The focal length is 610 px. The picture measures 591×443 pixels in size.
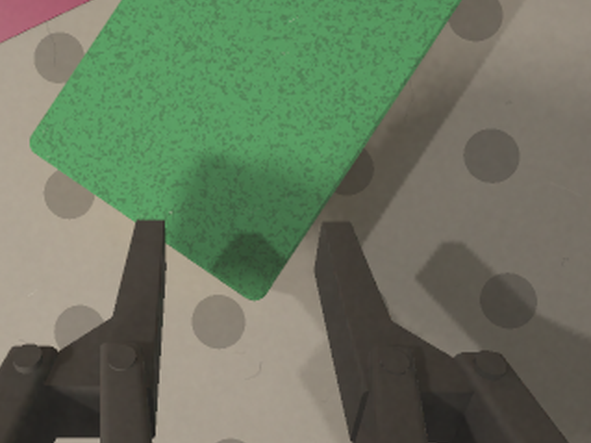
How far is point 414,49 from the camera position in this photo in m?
0.157

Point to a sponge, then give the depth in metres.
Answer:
(264, 43), 0.153 metres

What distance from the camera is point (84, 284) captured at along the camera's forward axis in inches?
6.97

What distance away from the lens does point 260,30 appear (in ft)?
0.500

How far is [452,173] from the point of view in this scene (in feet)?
0.610

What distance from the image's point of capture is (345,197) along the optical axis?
0.183 m

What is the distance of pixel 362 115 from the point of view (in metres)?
0.157

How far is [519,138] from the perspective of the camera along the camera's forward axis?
0.187 m

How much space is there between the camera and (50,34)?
0.171 m
